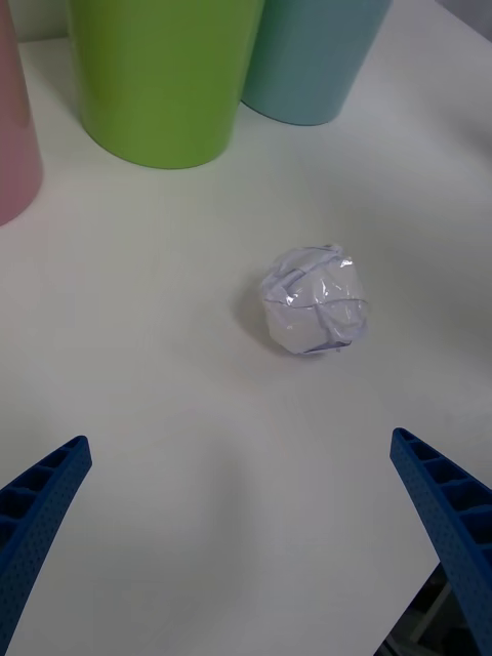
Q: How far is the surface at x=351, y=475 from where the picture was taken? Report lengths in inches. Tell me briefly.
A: From the lens, the surface at x=351, y=475 is about 10.9 in away.
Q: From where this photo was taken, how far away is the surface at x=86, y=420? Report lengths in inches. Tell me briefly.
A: The depth of the surface at x=86, y=420 is 10.0 in.
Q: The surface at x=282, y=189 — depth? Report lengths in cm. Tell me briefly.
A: The surface at x=282, y=189 appears at a camera distance of 40.3 cm.
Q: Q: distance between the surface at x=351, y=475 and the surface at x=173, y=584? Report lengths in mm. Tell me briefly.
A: The straight-line distance between the surface at x=351, y=475 and the surface at x=173, y=584 is 132 mm.
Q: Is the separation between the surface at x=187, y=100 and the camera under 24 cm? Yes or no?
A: No.
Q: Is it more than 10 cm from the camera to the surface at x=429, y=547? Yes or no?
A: Yes.
